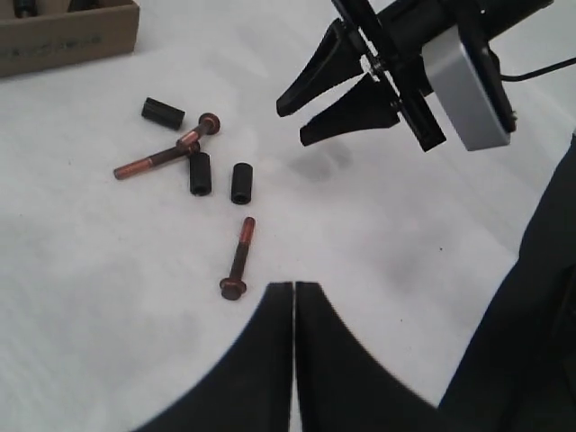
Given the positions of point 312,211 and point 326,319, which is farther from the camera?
point 312,211

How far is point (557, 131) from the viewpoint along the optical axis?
71.0 centimetres

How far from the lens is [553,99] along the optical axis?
0.76 metres

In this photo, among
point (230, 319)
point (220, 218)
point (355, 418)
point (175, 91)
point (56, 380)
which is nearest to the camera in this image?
point (355, 418)

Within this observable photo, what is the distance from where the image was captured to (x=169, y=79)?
0.45m

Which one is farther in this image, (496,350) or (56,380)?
(496,350)

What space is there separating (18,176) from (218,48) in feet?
0.83

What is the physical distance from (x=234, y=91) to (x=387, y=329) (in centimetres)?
28.3

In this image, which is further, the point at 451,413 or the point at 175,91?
the point at 175,91

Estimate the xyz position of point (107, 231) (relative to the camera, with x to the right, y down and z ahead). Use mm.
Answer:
(-139, 27, 342)

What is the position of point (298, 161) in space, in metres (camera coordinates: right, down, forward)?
(0.010, -0.037, 0.456)

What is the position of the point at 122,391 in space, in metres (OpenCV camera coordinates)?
(-0.107, 0.126, 0.291)

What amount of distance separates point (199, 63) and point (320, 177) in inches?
7.01

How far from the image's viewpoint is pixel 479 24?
0.27 metres

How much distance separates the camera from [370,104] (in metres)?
0.30

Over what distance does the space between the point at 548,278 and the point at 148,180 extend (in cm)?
44.3

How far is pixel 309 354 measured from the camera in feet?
0.27

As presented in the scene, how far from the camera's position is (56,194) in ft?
1.12

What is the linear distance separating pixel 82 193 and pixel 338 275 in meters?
0.23

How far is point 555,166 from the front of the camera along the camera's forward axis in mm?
651

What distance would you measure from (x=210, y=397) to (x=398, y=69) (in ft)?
0.90

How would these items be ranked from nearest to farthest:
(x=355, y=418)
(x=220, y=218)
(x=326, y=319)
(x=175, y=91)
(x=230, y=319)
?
(x=355, y=418)
(x=326, y=319)
(x=230, y=319)
(x=220, y=218)
(x=175, y=91)

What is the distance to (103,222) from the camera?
344 millimetres
